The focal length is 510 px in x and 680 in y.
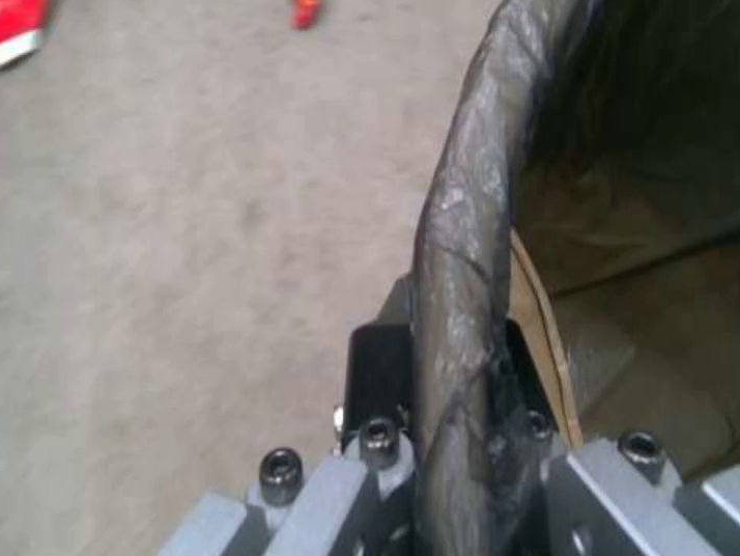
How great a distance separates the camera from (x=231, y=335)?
43.7 centimetres

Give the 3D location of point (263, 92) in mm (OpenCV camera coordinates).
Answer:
(-116, -153, 563)

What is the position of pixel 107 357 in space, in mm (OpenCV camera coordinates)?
(-219, 50, 423)

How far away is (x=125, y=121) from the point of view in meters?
0.543

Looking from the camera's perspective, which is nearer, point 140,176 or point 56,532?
point 56,532

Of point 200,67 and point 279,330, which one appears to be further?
point 200,67

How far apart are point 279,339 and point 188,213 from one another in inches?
5.37

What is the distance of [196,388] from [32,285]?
0.572 ft

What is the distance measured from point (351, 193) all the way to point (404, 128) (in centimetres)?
9.5

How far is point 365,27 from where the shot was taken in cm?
62.5

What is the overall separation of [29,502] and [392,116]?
16.78 inches

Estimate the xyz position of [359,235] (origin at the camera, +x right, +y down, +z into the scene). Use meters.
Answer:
(-0.010, -0.030, 0.493)

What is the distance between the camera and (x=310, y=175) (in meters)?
0.518

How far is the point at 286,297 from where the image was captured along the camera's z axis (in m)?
0.457

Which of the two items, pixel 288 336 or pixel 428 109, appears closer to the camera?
pixel 288 336

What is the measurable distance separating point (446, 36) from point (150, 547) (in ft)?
1.726

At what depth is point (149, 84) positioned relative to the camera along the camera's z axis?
0.573 metres

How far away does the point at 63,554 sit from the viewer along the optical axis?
0.365 m

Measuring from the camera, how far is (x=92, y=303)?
44.4cm

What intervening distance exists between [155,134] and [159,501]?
0.953 ft

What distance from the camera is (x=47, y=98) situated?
1.824 ft
